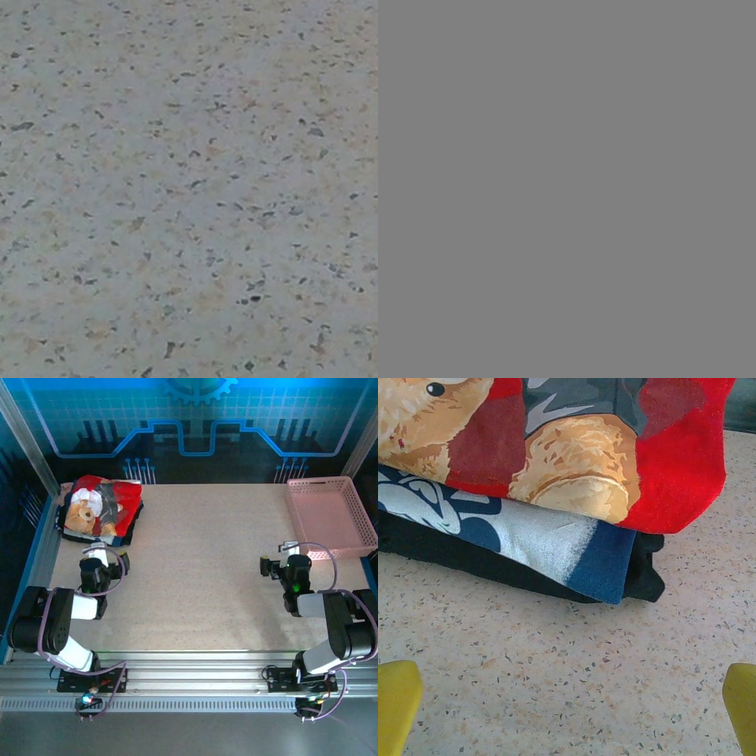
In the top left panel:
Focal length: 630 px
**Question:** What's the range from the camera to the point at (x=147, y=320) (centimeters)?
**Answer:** about 17.6 centimeters

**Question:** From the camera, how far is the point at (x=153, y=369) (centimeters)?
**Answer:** about 16.7 centimeters

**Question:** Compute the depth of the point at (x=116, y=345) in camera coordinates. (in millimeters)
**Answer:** about 172 millimeters

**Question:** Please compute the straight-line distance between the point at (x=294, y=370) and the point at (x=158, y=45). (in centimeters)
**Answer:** about 14.0 centimeters

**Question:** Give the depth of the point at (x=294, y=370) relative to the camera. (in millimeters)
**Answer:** about 164 millimeters

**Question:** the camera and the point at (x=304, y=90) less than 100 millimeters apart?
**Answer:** no

